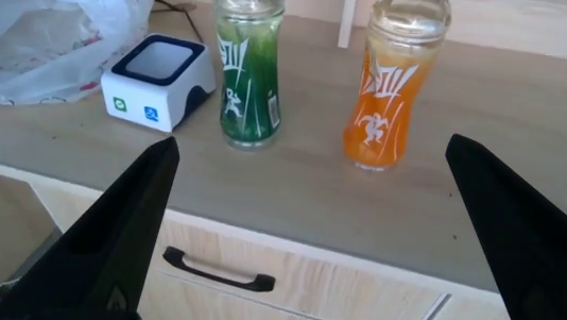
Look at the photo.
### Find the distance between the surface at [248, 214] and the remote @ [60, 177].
I can't spot any remote.

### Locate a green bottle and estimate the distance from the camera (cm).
[247, 66], 33.5 cm

